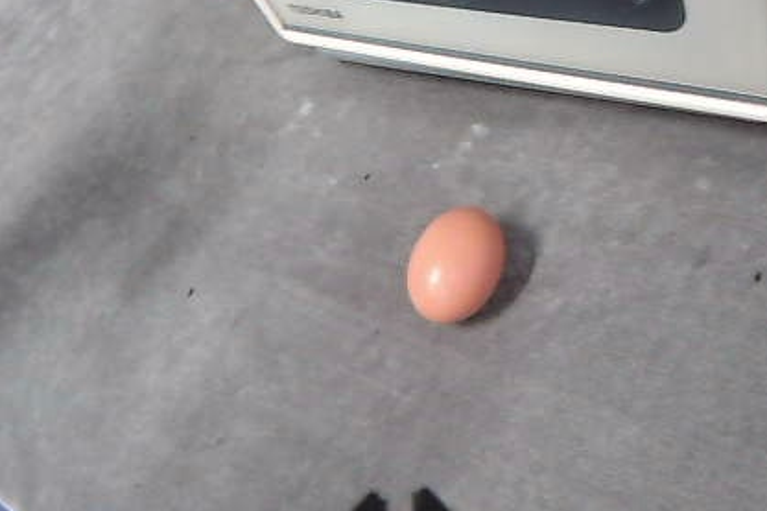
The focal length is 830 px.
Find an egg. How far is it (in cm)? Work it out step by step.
Location: (458, 255)
Opposite edges: (429, 317), (482, 211)
Apparent size = sqrt((482 - 429)^2 + (317 - 211)^2) = 119 px
True size ≈ 5.6 cm
Depth = focal length * true size / apparent size = 830 * 5.6 / 119 = 39.1 cm
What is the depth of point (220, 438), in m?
0.427
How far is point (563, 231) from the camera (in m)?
0.404
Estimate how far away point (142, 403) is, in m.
0.459
